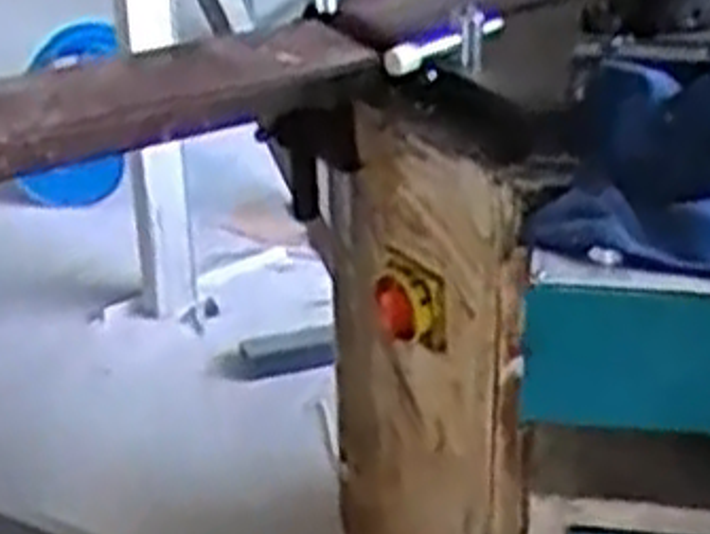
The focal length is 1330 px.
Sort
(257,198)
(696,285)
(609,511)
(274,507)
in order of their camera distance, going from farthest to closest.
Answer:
(257,198), (274,507), (609,511), (696,285)

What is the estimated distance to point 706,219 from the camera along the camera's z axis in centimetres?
95.5

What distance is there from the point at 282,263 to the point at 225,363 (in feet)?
1.194

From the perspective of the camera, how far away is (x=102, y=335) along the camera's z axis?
8.369ft

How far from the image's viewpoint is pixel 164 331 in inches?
101.54

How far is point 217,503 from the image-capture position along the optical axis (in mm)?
2236

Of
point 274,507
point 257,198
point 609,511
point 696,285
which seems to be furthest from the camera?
point 257,198

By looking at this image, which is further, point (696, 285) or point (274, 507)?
point (274, 507)

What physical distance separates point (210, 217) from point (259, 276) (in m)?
0.219

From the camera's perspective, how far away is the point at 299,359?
8.490 feet

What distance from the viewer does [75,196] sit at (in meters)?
2.800

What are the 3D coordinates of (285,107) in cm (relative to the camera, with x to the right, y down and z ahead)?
(-5.8, -13.3, 111.1)

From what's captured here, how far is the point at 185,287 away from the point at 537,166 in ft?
5.434

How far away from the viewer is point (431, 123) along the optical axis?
3.824ft

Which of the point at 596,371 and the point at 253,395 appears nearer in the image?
the point at 596,371

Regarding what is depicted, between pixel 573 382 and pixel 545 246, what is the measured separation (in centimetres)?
11.1

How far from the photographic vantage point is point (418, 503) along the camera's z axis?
1295 mm

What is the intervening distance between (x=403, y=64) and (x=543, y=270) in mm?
233

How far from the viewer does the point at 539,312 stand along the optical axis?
95.4 centimetres

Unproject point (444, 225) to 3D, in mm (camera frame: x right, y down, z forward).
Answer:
(74, -34, 1107)

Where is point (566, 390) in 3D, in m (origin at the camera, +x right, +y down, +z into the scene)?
(0.161, 0.094, 1.003)

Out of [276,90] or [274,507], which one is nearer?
[276,90]

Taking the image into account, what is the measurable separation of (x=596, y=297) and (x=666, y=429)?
0.140 metres
